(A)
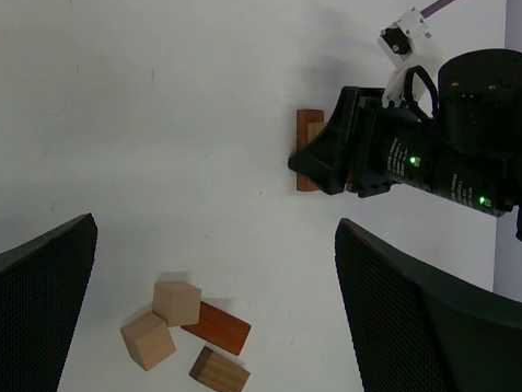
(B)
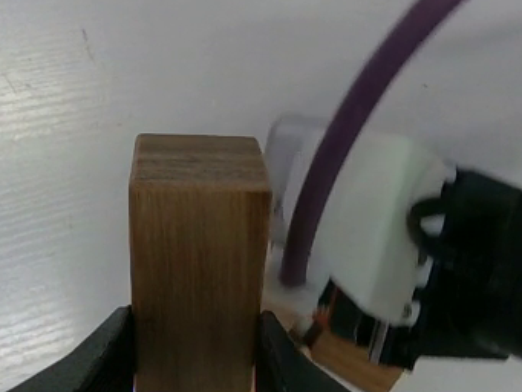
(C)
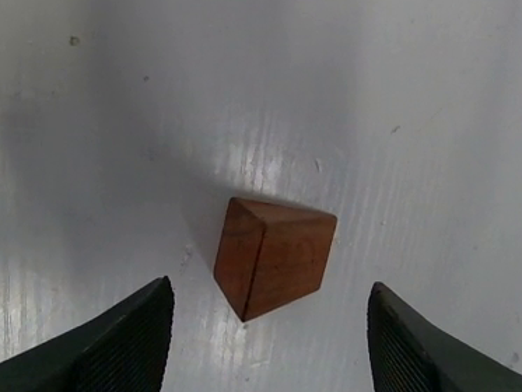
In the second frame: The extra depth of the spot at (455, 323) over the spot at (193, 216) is 4.0 inches.
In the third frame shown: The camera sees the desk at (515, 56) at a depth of 8.3 inches.
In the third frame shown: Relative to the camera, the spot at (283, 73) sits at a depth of 7.3 inches.
